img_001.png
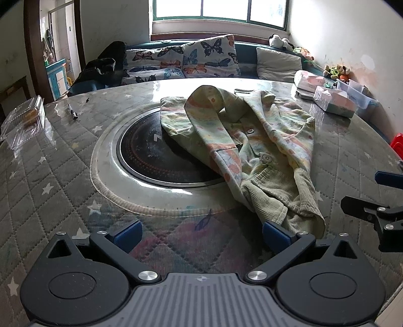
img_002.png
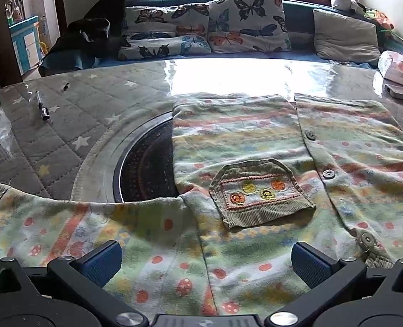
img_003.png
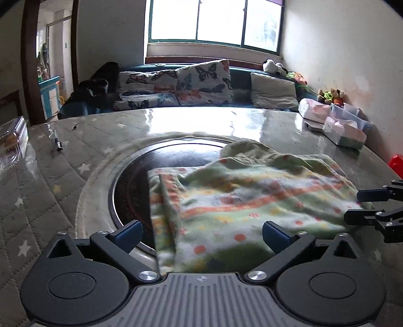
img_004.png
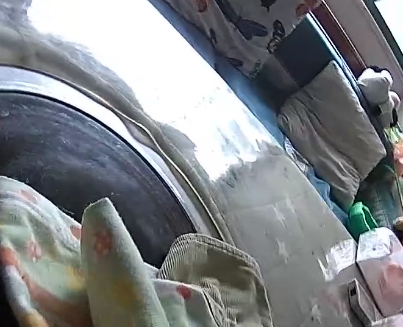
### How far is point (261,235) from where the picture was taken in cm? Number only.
39

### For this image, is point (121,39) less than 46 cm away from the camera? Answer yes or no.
Yes

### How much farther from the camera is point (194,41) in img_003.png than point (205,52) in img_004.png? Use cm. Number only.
52

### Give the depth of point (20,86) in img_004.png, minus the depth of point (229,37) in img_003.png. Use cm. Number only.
-193

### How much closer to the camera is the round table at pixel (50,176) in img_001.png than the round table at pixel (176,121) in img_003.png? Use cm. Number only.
19

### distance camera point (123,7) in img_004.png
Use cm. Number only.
40

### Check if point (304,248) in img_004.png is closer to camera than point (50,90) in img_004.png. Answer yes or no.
No

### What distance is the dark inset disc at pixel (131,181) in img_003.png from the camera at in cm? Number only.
24

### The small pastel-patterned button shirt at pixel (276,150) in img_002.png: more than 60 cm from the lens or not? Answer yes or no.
No

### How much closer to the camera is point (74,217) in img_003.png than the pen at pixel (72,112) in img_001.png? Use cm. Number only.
19

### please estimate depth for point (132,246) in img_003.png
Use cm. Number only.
11

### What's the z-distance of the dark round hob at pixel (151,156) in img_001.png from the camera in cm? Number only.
27

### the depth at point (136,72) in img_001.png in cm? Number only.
146

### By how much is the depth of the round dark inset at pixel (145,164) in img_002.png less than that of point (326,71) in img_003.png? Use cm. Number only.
133

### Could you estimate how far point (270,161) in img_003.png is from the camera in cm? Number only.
28

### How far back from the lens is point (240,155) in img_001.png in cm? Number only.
25

